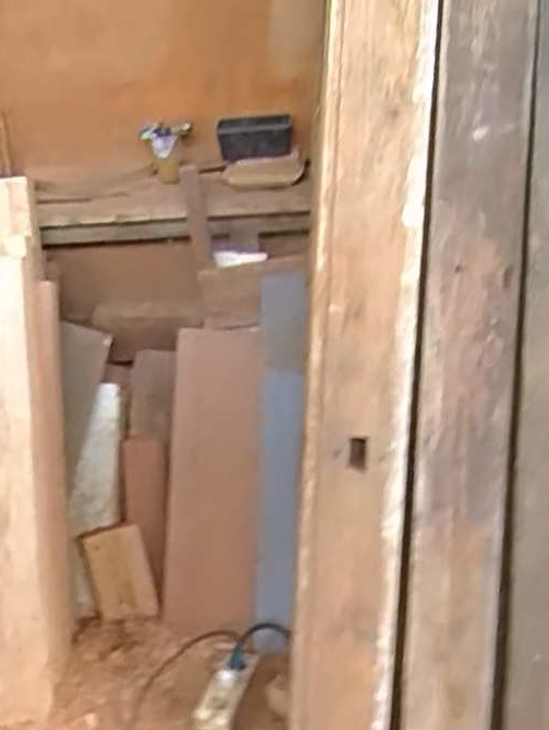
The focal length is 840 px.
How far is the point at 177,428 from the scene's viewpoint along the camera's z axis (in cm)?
164.8

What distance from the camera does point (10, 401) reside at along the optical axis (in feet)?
4.581

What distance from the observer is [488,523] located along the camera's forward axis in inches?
46.59

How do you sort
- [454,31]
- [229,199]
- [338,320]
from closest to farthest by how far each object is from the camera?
[454,31], [338,320], [229,199]

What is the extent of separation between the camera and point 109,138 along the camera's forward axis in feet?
4.854

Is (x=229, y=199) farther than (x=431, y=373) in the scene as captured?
Yes

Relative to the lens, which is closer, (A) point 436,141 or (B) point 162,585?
(A) point 436,141

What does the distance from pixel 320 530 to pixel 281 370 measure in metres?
0.390

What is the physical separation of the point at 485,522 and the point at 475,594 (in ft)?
0.317

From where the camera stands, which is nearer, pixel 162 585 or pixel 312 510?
pixel 312 510

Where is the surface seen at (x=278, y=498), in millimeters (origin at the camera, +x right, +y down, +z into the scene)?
(4, 236, 1529)

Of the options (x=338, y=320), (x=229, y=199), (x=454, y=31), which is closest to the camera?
(x=454, y=31)

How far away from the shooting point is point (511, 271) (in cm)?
110.7

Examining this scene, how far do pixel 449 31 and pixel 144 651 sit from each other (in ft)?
3.815

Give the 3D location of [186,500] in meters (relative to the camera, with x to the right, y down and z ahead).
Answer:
(-0.170, 0.257, 1.625)

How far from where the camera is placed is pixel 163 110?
57.17 inches

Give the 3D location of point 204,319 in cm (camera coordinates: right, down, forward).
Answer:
(-13.4, -8.8, 157.1)

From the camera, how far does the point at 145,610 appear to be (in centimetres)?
161.1

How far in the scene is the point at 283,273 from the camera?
146.0 centimetres

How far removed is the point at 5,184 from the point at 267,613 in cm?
88.7

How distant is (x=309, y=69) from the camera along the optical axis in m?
1.420

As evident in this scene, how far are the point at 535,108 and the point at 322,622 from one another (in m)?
0.746

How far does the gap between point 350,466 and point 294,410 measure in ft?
1.139
